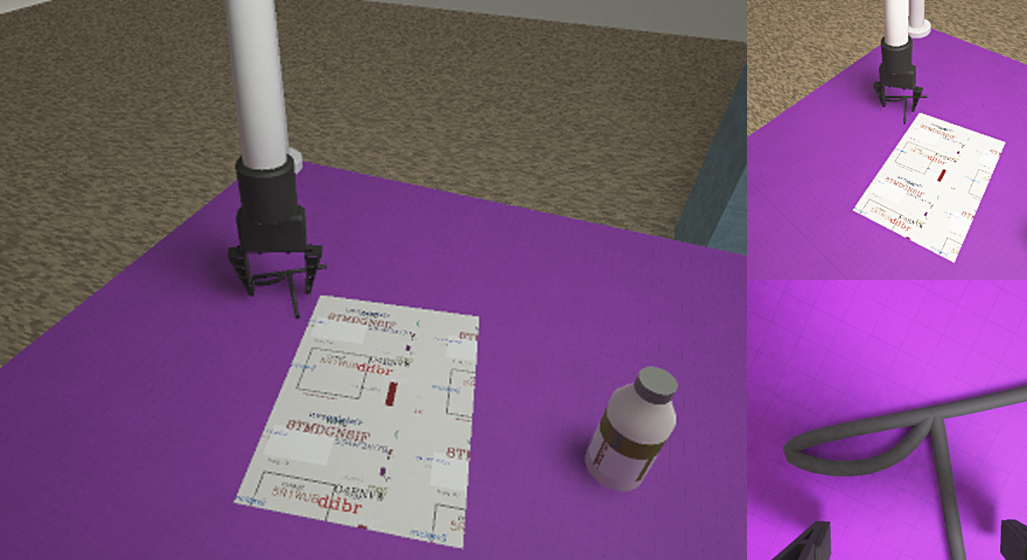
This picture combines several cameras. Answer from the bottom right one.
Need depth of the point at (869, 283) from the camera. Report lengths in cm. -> 11.1
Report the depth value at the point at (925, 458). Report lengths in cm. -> 11.8
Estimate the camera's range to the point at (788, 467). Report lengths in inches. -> 4.6
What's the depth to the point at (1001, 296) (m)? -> 0.111
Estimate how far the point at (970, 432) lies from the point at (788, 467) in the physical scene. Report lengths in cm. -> 7.8
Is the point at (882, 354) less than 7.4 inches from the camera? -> yes
